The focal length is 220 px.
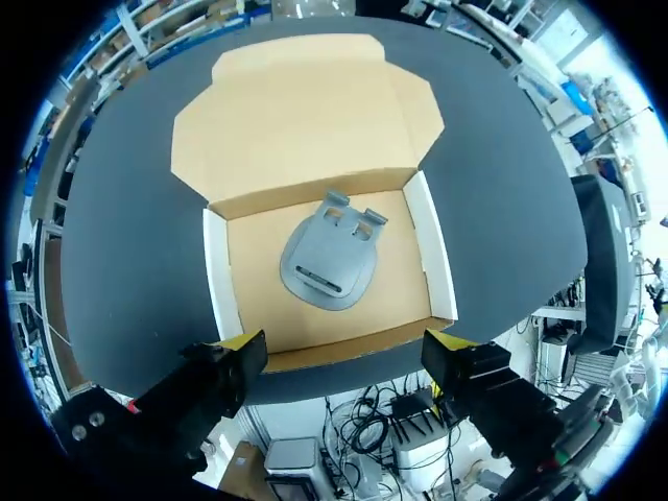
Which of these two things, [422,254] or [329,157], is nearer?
[329,157]

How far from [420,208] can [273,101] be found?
183mm

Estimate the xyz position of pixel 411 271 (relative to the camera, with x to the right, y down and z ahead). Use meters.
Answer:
(0.069, 0.014, 0.216)

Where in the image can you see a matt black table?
(125, 208)

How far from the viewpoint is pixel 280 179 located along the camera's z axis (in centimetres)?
17.3

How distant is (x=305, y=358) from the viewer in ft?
0.575

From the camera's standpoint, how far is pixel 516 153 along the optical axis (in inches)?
10.29

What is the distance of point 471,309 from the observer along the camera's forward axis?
0.220m

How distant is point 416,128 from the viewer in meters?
0.184

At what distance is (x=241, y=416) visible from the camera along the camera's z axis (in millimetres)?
799

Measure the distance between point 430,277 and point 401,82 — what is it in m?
0.219

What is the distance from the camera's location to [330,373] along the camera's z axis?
0.196 m

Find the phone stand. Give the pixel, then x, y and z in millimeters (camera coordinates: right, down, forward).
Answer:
(328, 261), at (-14, 3, 195)

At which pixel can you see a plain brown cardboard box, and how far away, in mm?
(304, 114), 173 mm

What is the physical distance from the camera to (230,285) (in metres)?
0.189

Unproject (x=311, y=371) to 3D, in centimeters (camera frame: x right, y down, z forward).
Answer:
(-3.2, 11.1, 19.5)

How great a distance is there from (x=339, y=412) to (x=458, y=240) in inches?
35.46

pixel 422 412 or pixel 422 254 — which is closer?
pixel 422 254

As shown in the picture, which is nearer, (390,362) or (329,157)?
(329,157)

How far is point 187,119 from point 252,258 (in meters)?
0.166
